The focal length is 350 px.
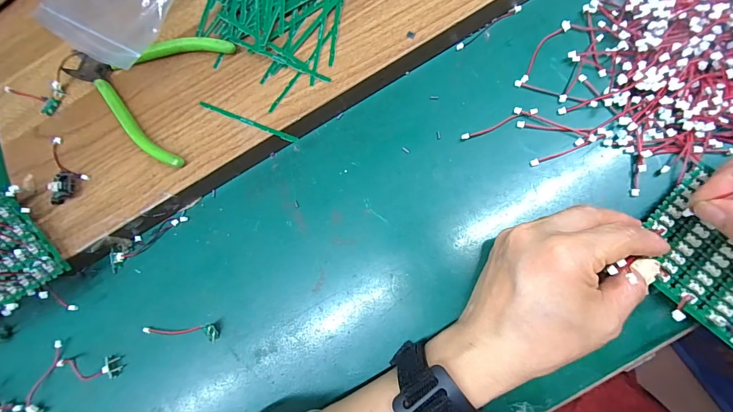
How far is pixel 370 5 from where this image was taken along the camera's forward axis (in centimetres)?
26.5

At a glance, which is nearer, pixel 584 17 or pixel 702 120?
pixel 702 120

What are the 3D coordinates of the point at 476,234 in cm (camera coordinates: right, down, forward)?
(8.0, 2.0, 25.1)

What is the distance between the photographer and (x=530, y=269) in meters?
0.180

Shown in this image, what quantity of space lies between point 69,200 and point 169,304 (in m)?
0.114

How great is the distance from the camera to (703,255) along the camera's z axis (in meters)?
0.213

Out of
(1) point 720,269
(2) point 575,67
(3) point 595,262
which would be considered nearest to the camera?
(3) point 595,262

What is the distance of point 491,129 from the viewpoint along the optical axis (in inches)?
10.18

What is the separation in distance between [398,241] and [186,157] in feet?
0.569

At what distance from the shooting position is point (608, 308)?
17.9 cm

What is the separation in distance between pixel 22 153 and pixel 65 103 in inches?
2.07

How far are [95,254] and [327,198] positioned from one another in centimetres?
19.4

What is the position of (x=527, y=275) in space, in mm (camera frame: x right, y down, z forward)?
(84, 36, 180)

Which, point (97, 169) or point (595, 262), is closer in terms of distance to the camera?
point (595, 262)

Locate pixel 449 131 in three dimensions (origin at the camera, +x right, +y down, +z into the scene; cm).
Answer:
(6.3, -5.7, 26.4)

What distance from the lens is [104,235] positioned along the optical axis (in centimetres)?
26.6

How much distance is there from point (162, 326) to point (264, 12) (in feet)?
0.853

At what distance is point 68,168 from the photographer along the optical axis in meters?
0.280

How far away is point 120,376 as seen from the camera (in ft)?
0.897

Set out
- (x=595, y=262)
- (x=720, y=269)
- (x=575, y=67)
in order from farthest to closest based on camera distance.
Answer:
(x=575, y=67)
(x=720, y=269)
(x=595, y=262)

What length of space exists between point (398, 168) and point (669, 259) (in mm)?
183

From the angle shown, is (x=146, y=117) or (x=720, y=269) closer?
(x=720, y=269)

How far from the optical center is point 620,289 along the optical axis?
7.34 inches
